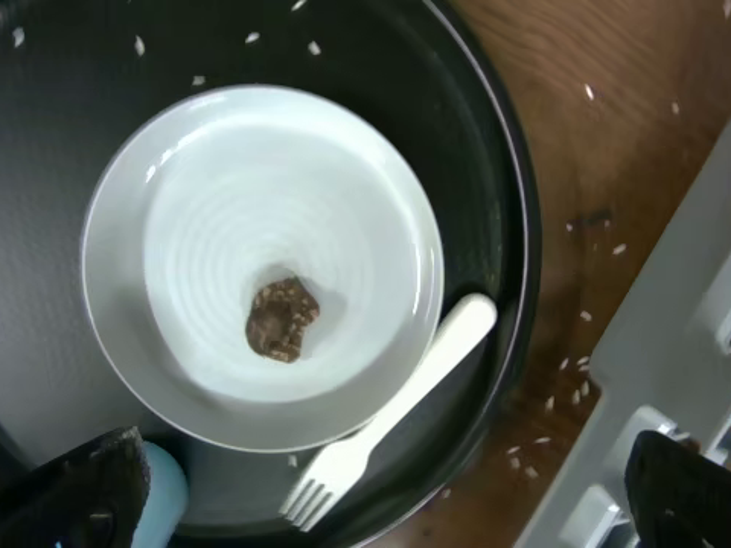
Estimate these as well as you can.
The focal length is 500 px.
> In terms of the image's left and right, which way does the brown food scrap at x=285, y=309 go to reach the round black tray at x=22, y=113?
Left
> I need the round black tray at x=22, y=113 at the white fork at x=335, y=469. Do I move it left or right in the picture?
Right
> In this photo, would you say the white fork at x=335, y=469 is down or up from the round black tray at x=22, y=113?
Down
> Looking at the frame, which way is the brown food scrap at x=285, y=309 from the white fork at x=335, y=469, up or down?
Up
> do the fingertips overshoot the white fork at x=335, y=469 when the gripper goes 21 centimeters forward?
Yes
